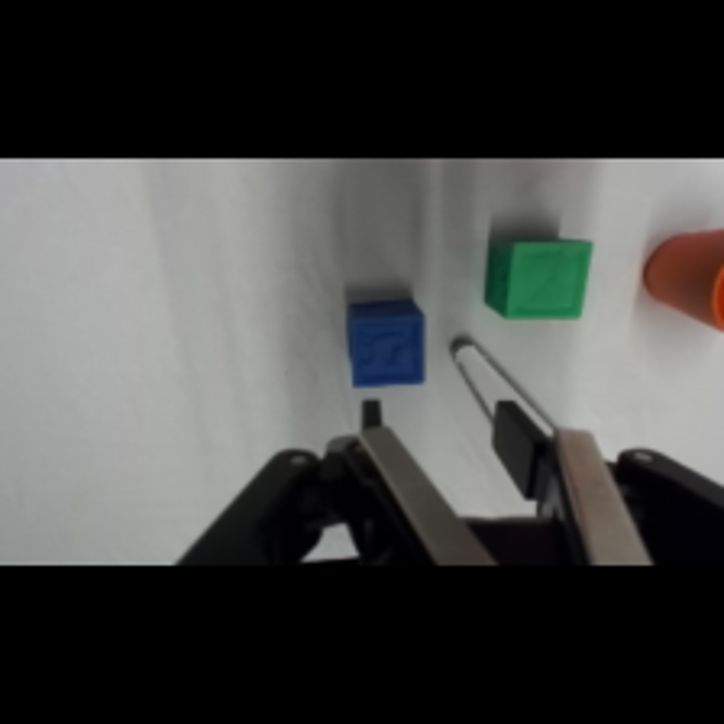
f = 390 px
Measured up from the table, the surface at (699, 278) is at 6.4 centimetres.
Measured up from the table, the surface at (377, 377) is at 5.0 centimetres.
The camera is 32.8 centimetres above the table.
